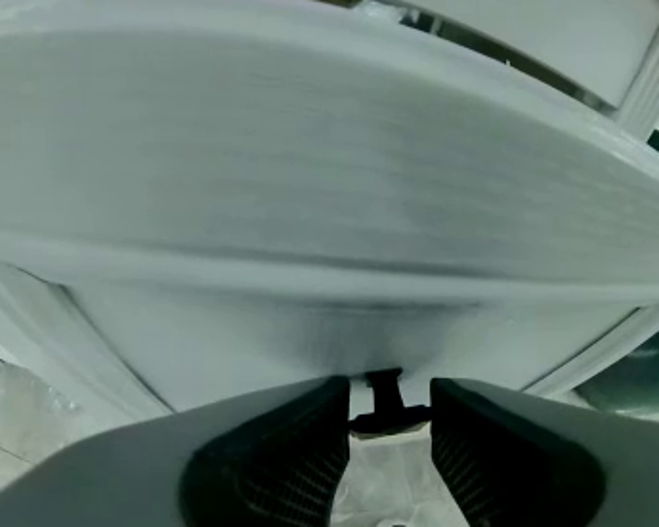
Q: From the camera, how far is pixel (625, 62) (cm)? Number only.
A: 9.0
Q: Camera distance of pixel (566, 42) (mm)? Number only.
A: 94
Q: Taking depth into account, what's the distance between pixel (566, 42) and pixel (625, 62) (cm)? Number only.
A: 4.9
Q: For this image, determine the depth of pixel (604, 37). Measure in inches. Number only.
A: 3.3
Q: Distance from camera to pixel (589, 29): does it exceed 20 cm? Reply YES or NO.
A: NO
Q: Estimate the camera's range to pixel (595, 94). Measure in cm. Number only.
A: 11.1
